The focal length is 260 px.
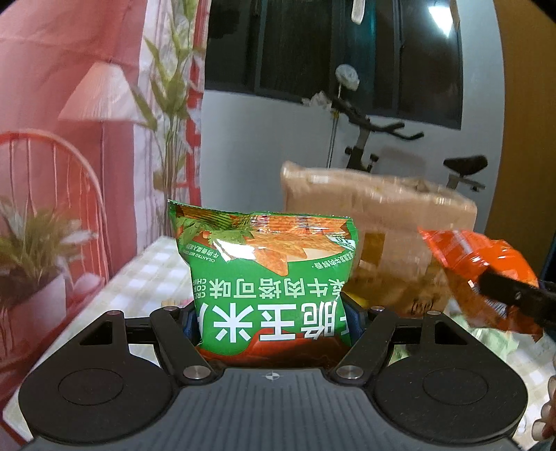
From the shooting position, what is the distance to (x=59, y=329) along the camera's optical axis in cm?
31.7

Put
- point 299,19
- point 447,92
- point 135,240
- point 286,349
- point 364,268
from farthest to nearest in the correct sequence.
point 299,19, point 447,92, point 135,240, point 364,268, point 286,349

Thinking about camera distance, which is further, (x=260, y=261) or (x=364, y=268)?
(x=364, y=268)

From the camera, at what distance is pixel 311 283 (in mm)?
112

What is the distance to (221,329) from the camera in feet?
0.329

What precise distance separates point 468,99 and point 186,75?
1.440 metres

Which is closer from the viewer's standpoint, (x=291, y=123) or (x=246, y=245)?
(x=246, y=245)

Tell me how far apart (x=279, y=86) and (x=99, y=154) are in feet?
4.651

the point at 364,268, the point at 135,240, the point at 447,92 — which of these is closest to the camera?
the point at 364,268

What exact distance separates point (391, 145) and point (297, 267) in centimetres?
165.5

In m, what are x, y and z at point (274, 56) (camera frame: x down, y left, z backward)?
(-1.166, -0.012, -1.411)

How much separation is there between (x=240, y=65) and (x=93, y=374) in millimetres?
1648

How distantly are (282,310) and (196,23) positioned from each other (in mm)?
916

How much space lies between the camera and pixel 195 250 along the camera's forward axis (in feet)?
0.382

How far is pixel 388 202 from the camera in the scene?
0.298m

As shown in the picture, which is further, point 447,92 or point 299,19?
point 299,19

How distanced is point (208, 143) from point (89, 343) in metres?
1.223

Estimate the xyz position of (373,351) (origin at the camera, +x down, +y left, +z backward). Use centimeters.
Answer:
(3.5, -3.0, -6.8)

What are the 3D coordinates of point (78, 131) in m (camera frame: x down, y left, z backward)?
(-0.180, 0.338, -0.332)

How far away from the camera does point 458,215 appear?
0.297 meters

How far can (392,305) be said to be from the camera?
356 mm

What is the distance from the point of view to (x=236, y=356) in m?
0.099

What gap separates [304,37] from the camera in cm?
149.3
